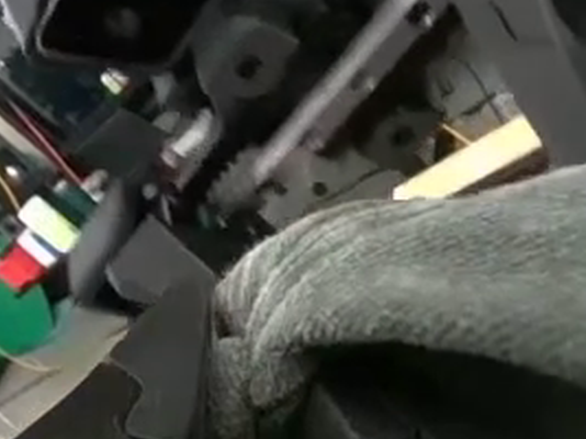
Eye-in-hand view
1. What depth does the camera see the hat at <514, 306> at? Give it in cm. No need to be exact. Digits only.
8
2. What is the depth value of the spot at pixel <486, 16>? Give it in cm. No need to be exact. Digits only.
15
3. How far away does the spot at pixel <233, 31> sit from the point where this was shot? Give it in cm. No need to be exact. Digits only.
18
